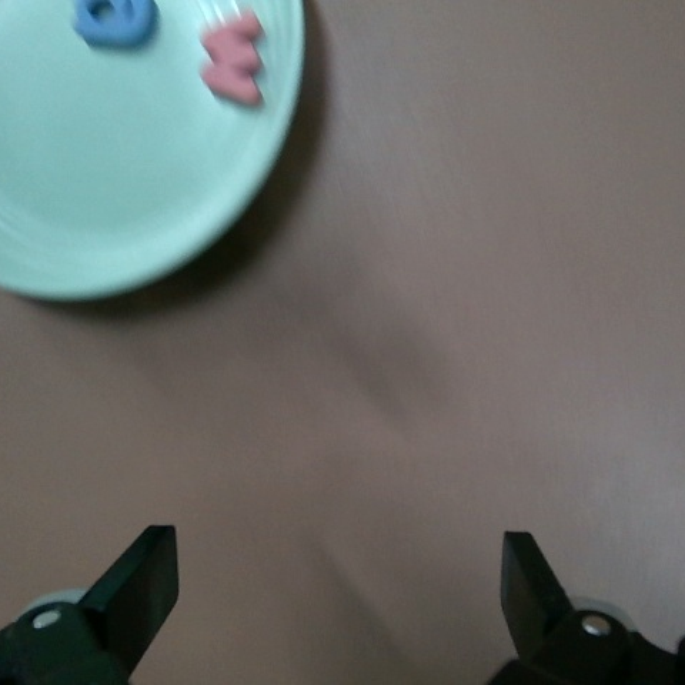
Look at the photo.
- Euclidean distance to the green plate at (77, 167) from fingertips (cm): 20
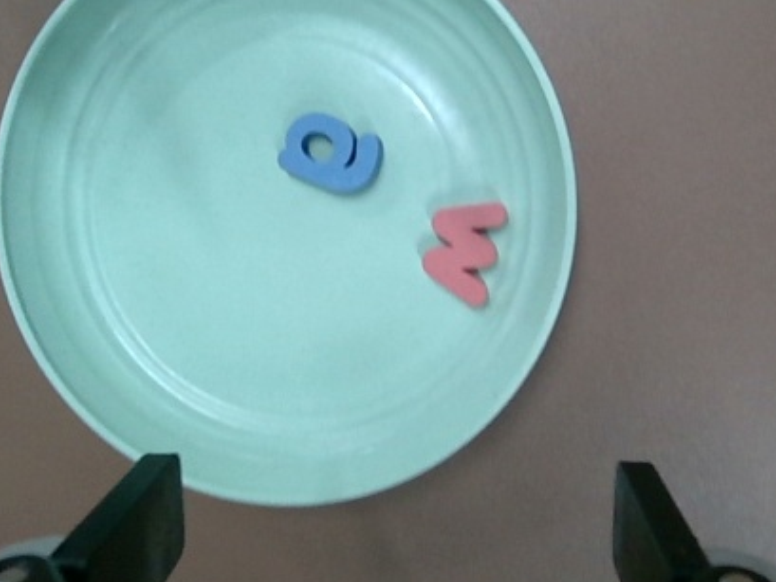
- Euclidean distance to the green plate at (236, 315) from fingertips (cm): 13
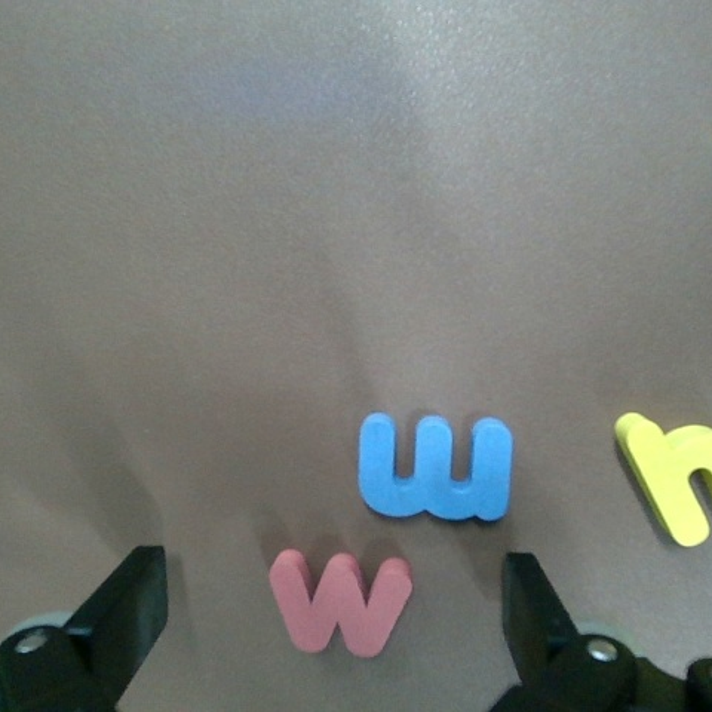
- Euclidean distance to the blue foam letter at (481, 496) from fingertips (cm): 5
